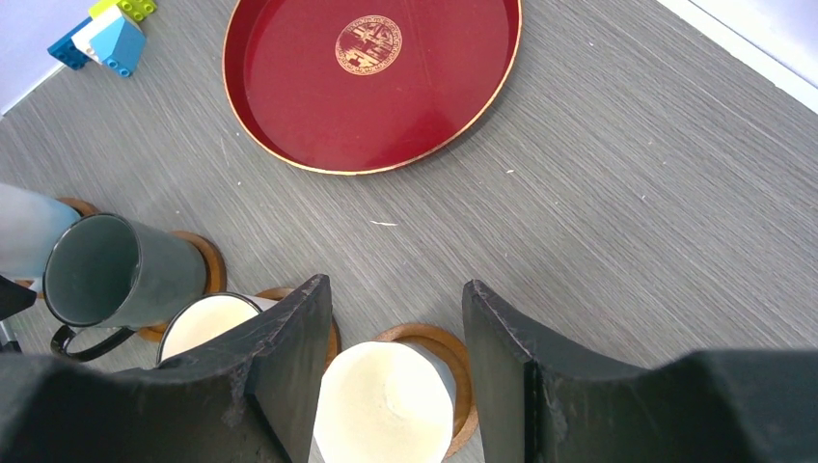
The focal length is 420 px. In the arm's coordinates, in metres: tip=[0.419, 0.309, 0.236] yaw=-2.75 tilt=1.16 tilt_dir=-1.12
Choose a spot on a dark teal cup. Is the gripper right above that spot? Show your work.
Dark teal cup: at (140, 262)
Going straight down, the gripper lands at: (437, 326)
Error right in the picture: about -0.218 m
Error up in the picture: about 0.045 m
Picture right, in the arm's axes = (cos(yaw), sin(yaw)) = (cos(-2.75), sin(-2.75)) = (-0.924, -0.382)
Picture up, in the arm's axes = (-sin(yaw), cos(yaw)) = (0.382, -0.924)
Move = error right * picture right + error up * picture up = -0.218 * (-0.924, -0.382) + 0.045 * (0.382, -0.924) = (0.219, 0.042) m
Goal = tip + move = (0.419, 0.309) + (0.219, 0.042) = (0.638, 0.351) m
Distance to move = sqrt(0.219^2 + 0.042^2) = 0.223 m
Lined up (within 0.02 m)? 0.223 >= 0.02, so no
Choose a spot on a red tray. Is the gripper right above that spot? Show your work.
Red tray: at (365, 77)
Going straight down, the gripper lands at: (437, 326)
Error right in the picture: about -0.066 m
Error up in the picture: about 0.247 m
Picture right, in the arm's axes = (cos(yaw), sin(yaw)) = (cos(-2.75), sin(-2.75)) = (-0.924, -0.382)
Picture up, in the arm's axes = (-sin(yaw), cos(yaw)) = (0.382, -0.924)
Move = error right * picture right + error up * picture up = -0.066 * (-0.924, -0.382) + 0.247 * (0.382, -0.924) = (0.155, -0.203) m
Goal = tip + move = (0.419, 0.309) + (0.155, -0.203) = (0.574, 0.106) m
Distance to move = sqrt(0.155^2 + (-0.203)^2) = 0.255 m
Lined up (within 0.02 m)? 0.255 >= 0.02, so no
